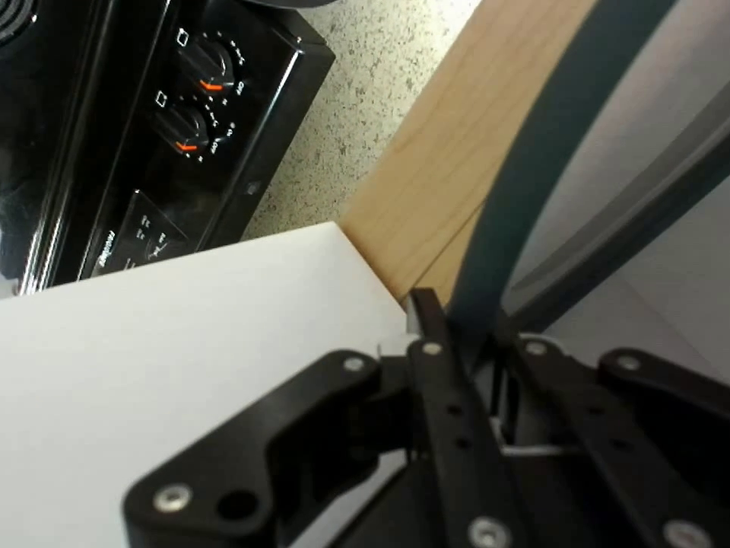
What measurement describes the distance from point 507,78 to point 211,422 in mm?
156

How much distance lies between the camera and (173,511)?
0.264 ft

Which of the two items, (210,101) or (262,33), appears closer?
(262,33)

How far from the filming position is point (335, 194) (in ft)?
2.127

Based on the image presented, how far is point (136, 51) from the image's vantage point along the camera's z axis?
0.648 m

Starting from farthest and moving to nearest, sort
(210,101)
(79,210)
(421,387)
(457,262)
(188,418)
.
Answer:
(79,210) > (210,101) > (457,262) > (188,418) > (421,387)

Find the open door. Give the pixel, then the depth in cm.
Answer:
(93, 404), 16.1 cm

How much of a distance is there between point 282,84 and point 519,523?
1.678 ft

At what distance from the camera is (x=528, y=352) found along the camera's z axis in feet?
0.421

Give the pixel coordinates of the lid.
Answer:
(553, 145)

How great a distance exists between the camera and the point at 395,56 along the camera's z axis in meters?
0.573

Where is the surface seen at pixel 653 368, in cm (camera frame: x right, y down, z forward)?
(6.2, 2.0, 12.0)

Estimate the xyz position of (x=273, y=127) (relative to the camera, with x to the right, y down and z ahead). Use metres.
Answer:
(-0.092, -0.147, 0.558)

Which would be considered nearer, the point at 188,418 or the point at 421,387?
the point at 421,387

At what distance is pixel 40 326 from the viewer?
0.171m

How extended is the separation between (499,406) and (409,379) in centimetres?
2.9

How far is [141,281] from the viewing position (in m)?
0.196

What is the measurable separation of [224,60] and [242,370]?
0.424m

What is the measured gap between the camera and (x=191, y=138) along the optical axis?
1.846 feet
